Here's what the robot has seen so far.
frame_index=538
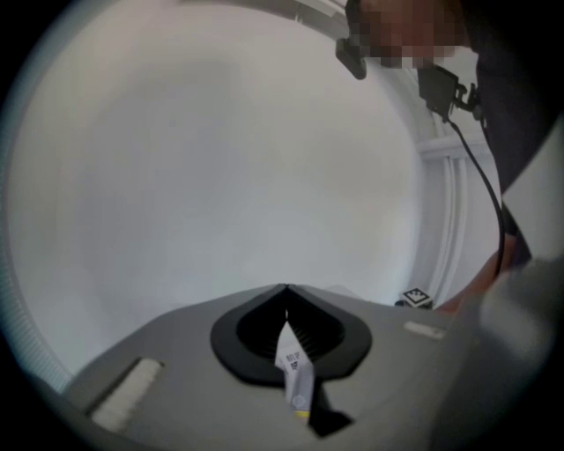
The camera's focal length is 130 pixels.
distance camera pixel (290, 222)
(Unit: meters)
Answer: 0.478 meters.
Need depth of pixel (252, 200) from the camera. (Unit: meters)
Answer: 0.421 meters.
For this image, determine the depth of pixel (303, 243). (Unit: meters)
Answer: 0.508 meters.
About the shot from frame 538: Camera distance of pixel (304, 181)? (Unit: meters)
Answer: 0.477 meters.
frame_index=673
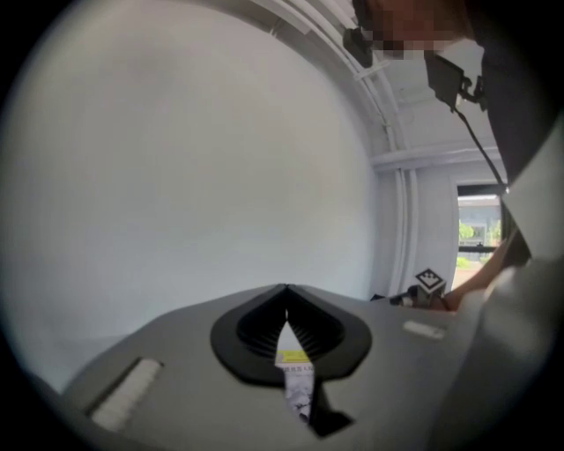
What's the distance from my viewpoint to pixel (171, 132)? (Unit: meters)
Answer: 0.274 meters.
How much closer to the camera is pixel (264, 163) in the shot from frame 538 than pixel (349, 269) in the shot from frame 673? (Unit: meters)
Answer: 0.490 meters.
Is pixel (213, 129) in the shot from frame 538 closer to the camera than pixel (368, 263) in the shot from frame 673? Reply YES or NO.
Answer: YES.
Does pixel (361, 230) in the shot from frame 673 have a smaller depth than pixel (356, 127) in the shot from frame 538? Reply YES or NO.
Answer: NO.
